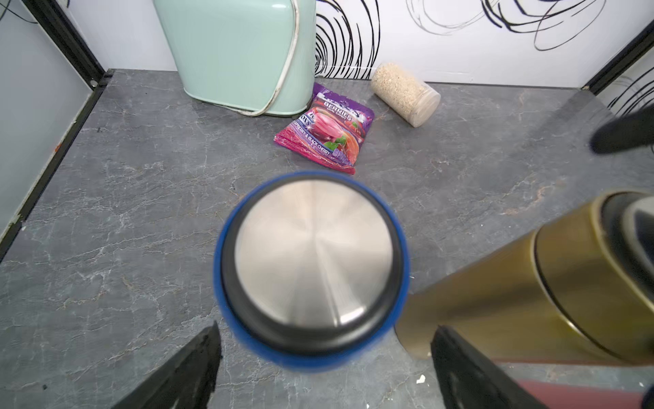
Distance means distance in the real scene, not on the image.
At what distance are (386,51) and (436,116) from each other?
7.00 inches

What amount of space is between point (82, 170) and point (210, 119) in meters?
0.19

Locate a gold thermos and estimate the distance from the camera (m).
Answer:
(531, 283), 0.111 m

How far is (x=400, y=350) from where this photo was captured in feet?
0.86

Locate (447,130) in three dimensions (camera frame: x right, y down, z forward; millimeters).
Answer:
(245, -142, 455)

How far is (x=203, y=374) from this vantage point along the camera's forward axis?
0.08 meters

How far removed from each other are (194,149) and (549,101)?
2.568 feet

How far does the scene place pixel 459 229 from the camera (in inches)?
13.68

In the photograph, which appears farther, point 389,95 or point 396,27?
point 396,27

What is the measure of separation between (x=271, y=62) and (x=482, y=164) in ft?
1.30

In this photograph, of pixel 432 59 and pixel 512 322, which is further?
pixel 432 59

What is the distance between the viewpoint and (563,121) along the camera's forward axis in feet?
1.68

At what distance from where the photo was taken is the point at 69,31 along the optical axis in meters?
0.40

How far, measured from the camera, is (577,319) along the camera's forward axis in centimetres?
9.5

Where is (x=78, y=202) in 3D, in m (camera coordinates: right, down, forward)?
(-0.332, -0.005, 0.307)

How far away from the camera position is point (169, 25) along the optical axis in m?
0.32

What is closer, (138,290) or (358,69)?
(138,290)

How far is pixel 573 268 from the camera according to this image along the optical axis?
0.309ft
